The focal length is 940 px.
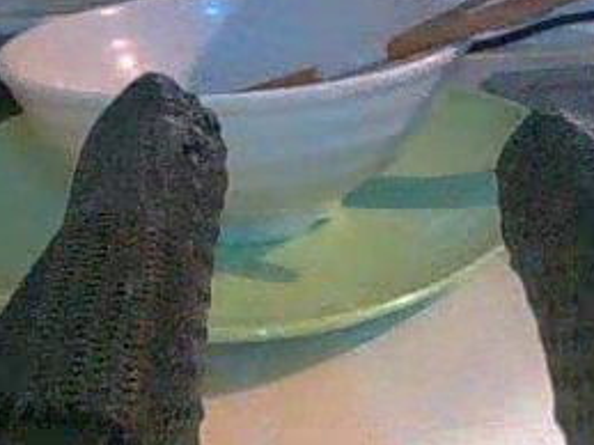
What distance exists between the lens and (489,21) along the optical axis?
283 millimetres

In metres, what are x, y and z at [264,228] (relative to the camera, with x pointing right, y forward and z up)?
(-0.010, 0.303, -0.002)

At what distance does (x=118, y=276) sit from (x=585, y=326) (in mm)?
40

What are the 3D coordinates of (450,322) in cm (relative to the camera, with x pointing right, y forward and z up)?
(4.4, 27.1, -2.8)

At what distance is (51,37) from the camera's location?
1.116 feet

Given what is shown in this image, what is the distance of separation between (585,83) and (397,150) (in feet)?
0.671

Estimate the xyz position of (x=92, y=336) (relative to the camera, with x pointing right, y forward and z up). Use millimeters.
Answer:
(-14, 67, -8)

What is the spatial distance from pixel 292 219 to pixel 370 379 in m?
0.070

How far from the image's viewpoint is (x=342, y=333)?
269 millimetres

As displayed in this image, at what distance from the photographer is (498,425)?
231 millimetres

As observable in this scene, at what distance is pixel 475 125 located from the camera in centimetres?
38.1

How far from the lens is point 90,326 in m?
0.068

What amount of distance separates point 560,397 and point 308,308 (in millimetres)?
185

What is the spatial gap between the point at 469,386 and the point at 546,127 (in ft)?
0.517

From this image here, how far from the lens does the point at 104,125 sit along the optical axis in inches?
3.91

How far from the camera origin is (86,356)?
0.215 ft

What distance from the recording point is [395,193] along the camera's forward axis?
347 millimetres
